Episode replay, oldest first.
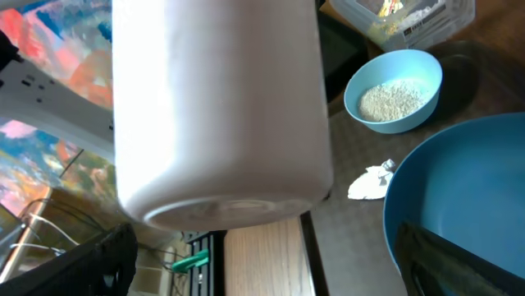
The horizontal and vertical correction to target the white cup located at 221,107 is 1 cm to the left and 5 cm up.
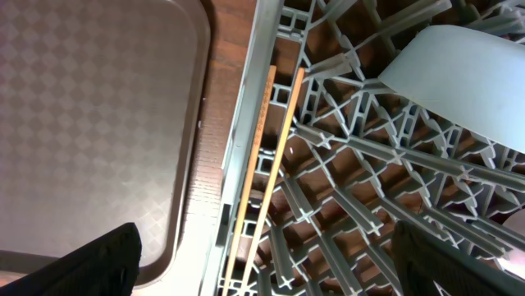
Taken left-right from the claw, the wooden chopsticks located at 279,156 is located 2 cm to the right.
